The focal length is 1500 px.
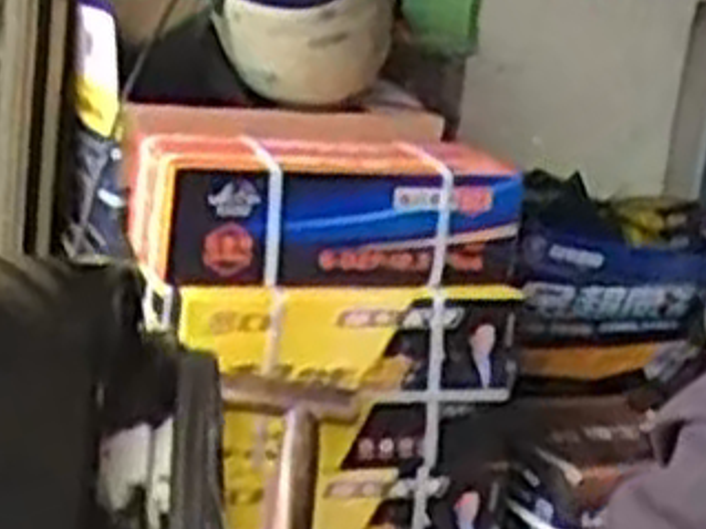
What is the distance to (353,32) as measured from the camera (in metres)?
1.82

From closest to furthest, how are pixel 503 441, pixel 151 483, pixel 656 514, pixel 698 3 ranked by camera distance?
pixel 151 483, pixel 656 514, pixel 503 441, pixel 698 3

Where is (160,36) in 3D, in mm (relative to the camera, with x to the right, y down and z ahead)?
(-243, -288, 1885)

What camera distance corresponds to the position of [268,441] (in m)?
1.74

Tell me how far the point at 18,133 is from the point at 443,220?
2.051 feet

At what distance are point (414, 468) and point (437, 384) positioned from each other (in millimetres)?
107

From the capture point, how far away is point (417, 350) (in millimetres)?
1766

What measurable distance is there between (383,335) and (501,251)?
19.0 centimetres

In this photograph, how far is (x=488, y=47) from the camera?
2.29 meters

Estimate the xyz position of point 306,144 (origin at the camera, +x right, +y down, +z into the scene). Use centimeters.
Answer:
(-5.7, -14.6, 182.8)

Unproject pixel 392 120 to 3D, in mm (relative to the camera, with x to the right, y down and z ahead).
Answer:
(51, -186, 1941)

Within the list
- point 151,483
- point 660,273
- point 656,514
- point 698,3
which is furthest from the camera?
point 698,3

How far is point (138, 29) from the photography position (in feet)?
6.18

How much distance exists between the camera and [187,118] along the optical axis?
1880 millimetres

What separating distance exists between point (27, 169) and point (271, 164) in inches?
18.42

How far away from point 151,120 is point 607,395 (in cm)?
76.9

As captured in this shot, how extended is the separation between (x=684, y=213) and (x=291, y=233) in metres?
0.79

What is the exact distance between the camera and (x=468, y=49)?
2283mm

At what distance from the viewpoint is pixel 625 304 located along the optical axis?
7.125 ft

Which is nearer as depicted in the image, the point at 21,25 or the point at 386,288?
the point at 386,288

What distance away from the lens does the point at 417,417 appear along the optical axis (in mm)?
1793

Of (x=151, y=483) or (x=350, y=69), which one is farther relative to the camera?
(x=350, y=69)

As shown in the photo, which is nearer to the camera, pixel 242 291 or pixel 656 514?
pixel 656 514
